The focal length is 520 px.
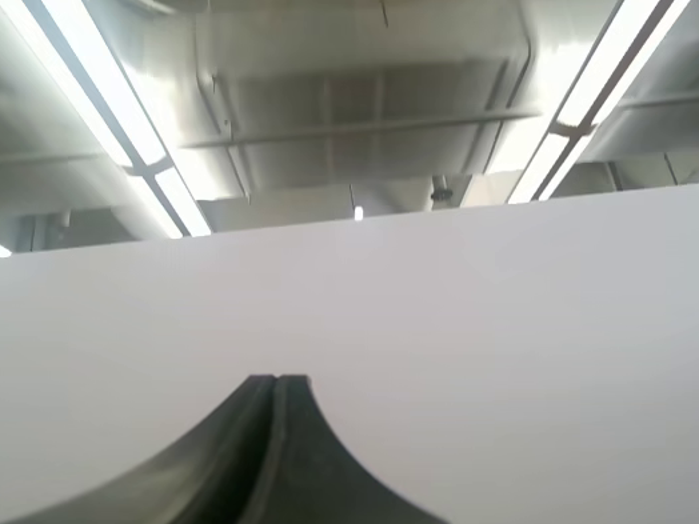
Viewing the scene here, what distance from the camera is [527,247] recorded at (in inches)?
23.13

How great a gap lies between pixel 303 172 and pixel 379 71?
810mm

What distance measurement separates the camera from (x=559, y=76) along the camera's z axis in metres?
2.240

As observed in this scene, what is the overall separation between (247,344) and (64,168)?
7.851ft

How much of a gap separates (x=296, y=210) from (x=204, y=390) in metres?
3.545

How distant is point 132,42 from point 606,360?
209.3 centimetres

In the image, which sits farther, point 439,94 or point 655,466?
point 439,94

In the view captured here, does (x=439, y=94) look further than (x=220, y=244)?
Yes

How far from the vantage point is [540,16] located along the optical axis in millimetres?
2142

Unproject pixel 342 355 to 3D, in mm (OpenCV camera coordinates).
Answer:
(-8, 97, 541)

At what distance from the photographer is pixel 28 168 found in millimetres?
2456

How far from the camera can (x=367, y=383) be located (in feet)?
1.741

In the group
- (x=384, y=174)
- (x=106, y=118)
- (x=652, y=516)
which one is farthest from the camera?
(x=384, y=174)

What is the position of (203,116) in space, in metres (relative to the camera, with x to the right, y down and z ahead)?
(-0.640, -0.636, 2.253)

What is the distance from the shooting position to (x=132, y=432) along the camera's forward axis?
510 millimetres

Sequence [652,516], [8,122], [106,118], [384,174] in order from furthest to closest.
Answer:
[384,174] → [8,122] → [106,118] → [652,516]

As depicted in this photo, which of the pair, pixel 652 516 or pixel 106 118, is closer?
pixel 652 516

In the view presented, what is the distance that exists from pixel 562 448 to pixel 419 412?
0.470ft

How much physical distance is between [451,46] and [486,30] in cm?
16.8

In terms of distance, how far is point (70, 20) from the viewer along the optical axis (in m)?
1.522

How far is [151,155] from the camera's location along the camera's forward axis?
2190mm

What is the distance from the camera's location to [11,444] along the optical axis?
19.82 inches

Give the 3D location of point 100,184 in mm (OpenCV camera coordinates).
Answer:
(-1293, -402, 2649)
